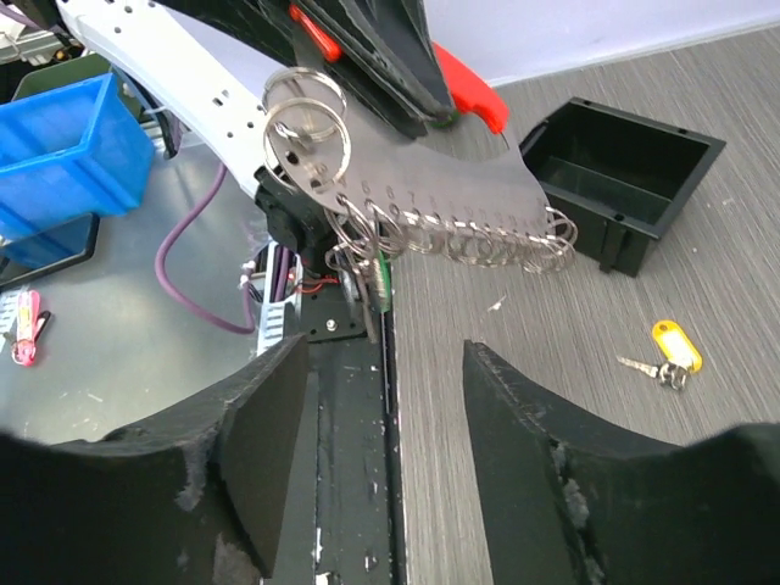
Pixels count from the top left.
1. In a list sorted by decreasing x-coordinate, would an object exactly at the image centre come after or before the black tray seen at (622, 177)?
after
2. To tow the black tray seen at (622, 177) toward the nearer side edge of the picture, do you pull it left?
no
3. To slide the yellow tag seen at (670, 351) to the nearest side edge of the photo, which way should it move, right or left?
right
